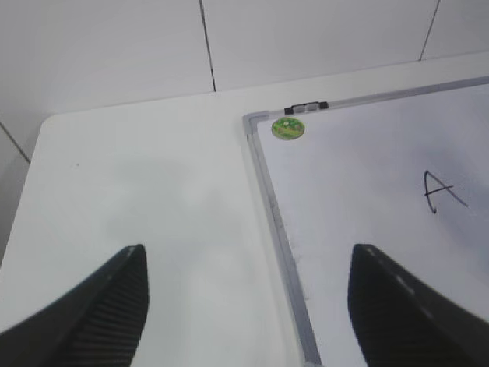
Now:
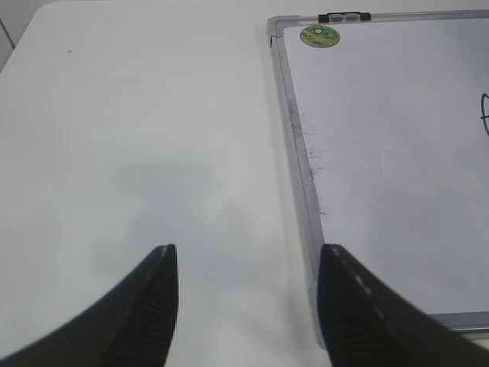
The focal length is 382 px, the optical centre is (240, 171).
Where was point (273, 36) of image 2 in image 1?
[249, 133]
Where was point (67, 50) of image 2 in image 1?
[76, 165]
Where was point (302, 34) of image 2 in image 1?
[273, 128]
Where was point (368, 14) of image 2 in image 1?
[325, 103]
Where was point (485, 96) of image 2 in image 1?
[427, 173]
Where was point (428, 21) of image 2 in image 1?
[375, 103]
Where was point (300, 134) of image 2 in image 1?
[281, 226]
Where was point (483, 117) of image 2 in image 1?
[427, 193]
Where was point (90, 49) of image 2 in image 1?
[96, 162]
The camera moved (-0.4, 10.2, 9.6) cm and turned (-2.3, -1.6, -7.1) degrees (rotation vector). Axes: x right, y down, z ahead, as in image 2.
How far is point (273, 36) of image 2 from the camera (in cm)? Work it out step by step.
In image 1: (249, 133)
Lens distortion: small
Corrected for the turn = (249, 133) rotated by (2.3, 1.6, 7.1) degrees = (265, 120)
Disparity in y = 120 - 36 = 84 px
Pixels from centre = 120 - 171 = -51 px
Depth = (focal length · move down - pixels from centre · move ahead) / disparity = (382 · 10.2 - (-51) · 9.6) / 84 = (3896.4 - (-489.6)) / 84 = 4386 / 84 = 52.2 cm
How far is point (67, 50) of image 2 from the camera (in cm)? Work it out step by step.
In image 1: (76, 165)
Lens distortion: small
Corrected for the turn = (76, 165) rotated by (2.3, 1.6, 7.1) degrees = (91, 130)
Disparity in y = 130 - 50 = 80 px
Pixels from centre = 130 - 171 = -41 px
Depth = (focal length · move down - pixels from centre · move ahead) / disparity = (382 · 10.2 - (-41) · 9.6) / 80 = (3896.4 - (-393.6)) / 80 = 4290 / 80 = 53.6 cm
